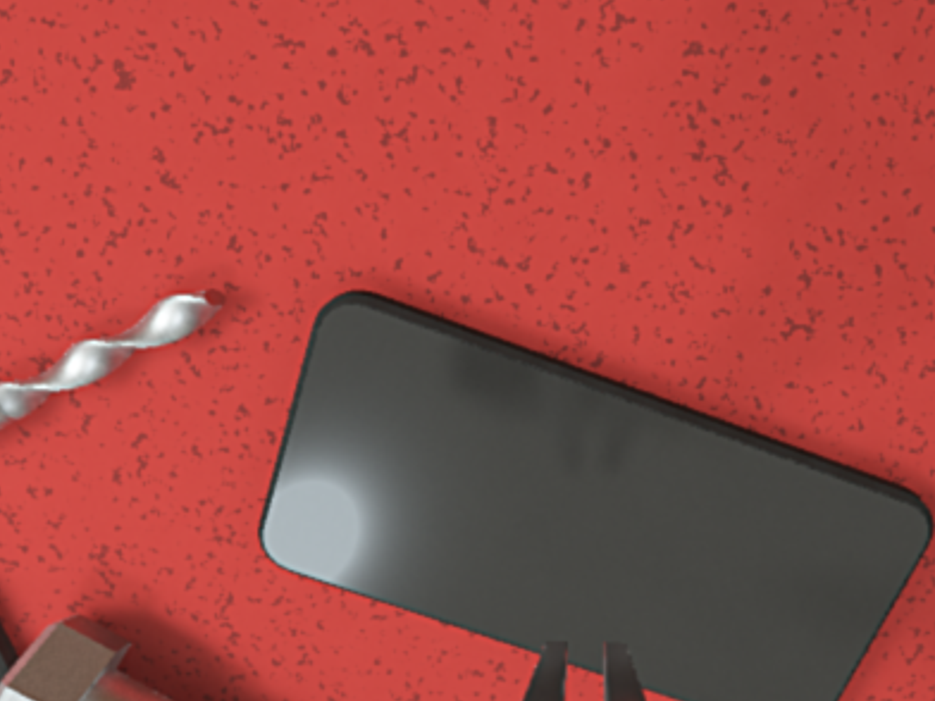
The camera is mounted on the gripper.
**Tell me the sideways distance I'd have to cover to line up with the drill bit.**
Left 13.1 centimeters.

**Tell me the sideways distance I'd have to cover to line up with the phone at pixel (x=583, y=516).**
Left 0.1 centimeters.

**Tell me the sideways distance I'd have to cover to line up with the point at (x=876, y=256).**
Right 6.3 centimeters.

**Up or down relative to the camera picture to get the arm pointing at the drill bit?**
Up.

